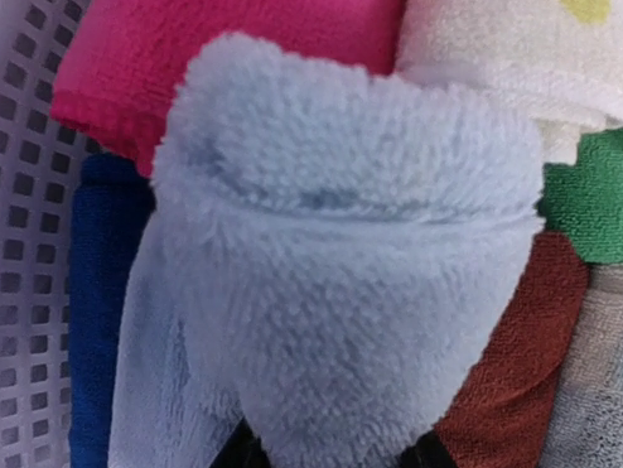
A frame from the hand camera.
Of point (309, 80) and point (585, 406), the more distant from the viewpoint is point (585, 406).
Seen from the camera, point (447, 25) lies at a depth of three inches.
In this image, the depth of point (226, 339) is roughly three inches.
